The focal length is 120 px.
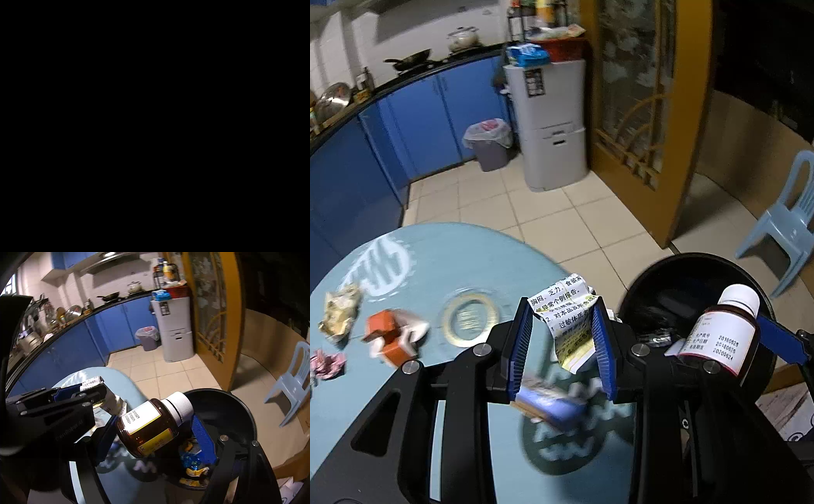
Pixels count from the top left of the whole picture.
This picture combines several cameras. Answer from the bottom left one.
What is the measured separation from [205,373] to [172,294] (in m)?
0.804

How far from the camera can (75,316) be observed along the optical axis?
1.239 m

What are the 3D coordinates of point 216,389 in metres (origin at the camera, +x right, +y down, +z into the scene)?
(0.139, 0.013, 0.245)

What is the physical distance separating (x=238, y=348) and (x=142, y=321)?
4.457 feet

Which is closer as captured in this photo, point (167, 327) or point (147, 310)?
point (167, 327)

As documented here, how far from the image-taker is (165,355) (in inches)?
51.63

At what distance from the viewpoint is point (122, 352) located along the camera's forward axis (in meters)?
1.800

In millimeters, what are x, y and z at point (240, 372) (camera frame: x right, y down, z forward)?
(837, -110, 934)

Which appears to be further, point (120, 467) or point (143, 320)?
point (143, 320)

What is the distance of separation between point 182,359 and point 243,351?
825 millimetres

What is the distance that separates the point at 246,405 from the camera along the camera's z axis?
2.292 ft

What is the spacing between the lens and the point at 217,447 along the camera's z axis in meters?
0.063

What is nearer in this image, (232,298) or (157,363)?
(232,298)

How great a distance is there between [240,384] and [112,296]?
199.6 cm

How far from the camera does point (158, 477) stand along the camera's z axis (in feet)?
0.480

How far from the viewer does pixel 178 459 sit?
31.9 centimetres

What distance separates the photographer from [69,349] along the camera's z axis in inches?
33.35

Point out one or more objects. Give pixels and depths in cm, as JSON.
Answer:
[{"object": "black bin", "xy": [244, 407], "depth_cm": 19.4}, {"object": "brown pill bottle", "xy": [147, 426], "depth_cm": 8.5}]
